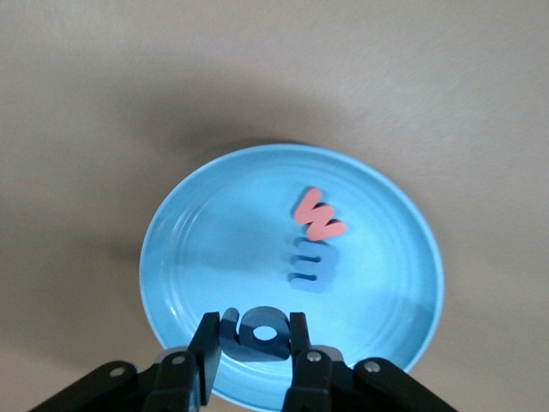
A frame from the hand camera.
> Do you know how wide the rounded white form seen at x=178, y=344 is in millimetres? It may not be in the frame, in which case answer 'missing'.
missing
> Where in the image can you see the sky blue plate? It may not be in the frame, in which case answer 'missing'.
x=206, y=241
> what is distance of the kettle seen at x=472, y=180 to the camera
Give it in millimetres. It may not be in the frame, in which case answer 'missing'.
missing
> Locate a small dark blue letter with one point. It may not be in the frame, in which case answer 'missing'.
x=256, y=348
